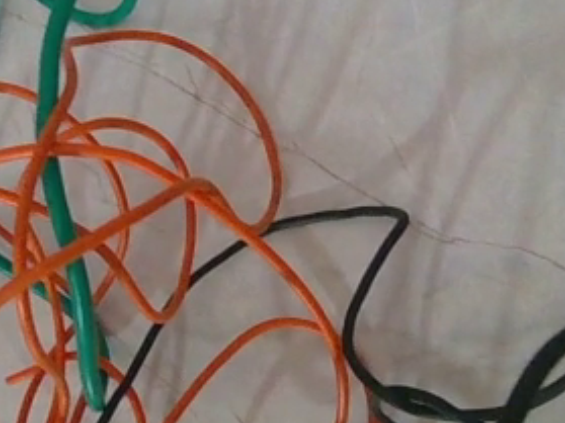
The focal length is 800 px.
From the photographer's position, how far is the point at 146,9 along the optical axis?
0.560ft

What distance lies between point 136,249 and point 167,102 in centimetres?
3.1

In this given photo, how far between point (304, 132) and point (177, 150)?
2.6cm

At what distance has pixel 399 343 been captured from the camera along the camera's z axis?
0.457 feet

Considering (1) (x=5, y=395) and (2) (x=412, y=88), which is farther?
(1) (x=5, y=395)

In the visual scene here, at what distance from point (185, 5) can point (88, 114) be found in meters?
0.03

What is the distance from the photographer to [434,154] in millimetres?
142

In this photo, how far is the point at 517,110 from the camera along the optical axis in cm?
13.8

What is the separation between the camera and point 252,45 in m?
0.16

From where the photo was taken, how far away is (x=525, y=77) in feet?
0.45

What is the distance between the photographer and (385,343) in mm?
140

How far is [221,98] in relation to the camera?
6.31 inches

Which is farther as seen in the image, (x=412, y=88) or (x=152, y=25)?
(x=152, y=25)

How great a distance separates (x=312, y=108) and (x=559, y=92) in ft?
0.14

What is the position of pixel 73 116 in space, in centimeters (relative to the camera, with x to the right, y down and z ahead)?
(-4.6, -2.1, 17.4)

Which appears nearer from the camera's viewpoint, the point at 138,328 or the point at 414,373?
the point at 414,373

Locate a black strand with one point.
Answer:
[371,268]

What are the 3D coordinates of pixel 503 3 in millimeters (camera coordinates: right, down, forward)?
(39, -37, 142)

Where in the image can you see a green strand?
[47,86]
